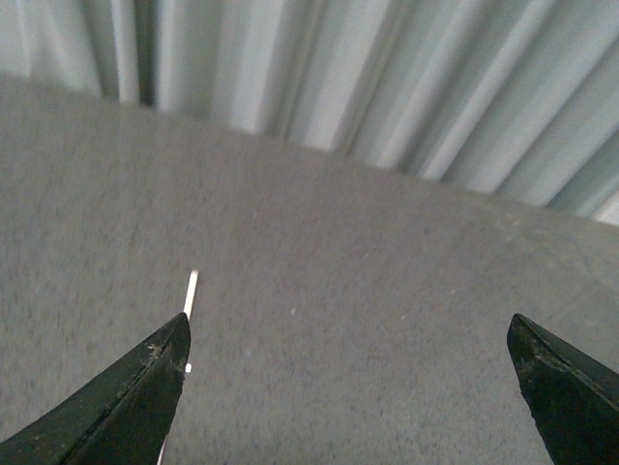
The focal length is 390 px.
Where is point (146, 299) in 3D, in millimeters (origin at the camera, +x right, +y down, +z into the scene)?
(-154, 59, 361)

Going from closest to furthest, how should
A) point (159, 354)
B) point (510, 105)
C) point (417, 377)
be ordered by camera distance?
point (159, 354) → point (417, 377) → point (510, 105)

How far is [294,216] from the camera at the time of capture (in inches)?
20.30

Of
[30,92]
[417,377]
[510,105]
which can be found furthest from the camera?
[510,105]

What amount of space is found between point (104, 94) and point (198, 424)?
524 millimetres

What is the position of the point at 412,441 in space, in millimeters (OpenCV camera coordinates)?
(92, 184, 345)

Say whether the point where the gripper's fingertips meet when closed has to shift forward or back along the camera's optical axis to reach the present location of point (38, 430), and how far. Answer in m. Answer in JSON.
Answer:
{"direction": "back", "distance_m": 0.038}

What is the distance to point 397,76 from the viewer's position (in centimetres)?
62.6

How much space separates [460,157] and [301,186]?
1.073ft

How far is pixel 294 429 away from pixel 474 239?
43.2 centimetres

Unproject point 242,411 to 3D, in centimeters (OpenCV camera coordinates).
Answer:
(-5.6, 14.5, 31.9)

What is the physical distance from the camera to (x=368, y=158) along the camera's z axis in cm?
71.9

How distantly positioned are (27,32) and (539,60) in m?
0.736

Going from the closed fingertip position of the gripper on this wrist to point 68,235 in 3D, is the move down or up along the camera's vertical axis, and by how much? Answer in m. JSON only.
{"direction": "up", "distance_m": 0.024}

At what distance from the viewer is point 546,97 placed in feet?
1.983

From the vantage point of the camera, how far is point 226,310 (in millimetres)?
382

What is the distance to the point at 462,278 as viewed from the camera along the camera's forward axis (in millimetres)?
533

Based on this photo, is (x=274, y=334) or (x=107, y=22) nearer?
(x=274, y=334)

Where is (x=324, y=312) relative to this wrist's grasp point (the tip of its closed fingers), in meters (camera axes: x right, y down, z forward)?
(0.008, 0.059, 0.317)

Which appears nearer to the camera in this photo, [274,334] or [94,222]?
[274,334]

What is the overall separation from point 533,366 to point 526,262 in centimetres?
60.5

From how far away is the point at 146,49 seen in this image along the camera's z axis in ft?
1.864

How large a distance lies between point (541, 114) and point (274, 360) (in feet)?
1.901

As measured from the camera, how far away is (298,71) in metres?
0.619

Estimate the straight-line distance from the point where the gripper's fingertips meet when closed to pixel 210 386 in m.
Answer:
0.264

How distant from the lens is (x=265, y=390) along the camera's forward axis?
336 mm

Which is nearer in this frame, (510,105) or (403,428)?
(403,428)
